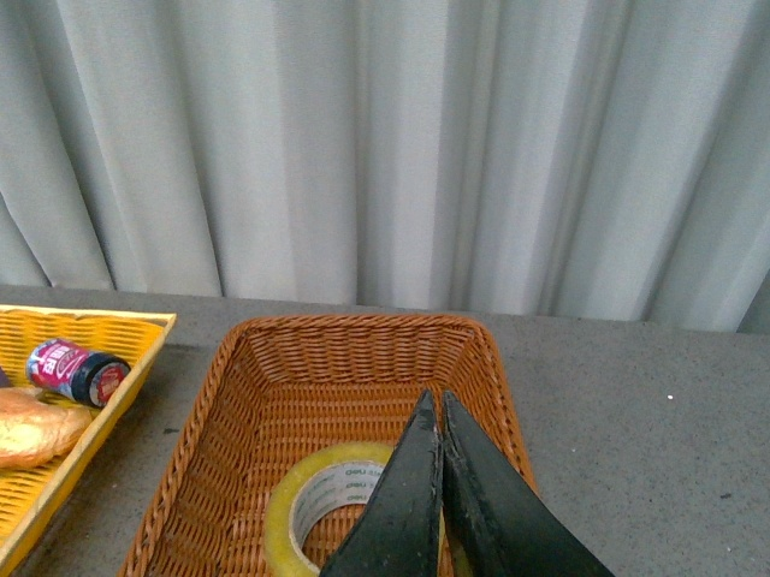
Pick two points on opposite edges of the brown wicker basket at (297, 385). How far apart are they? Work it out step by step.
True span ≈ 26.7 cm
Edge pixels: (163, 478), (502, 367)
Apparent span = √((502 - 163)² + (478 - 367)²) = 357 px
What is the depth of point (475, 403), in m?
0.402
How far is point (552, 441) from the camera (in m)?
0.425
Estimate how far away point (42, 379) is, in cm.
42.2
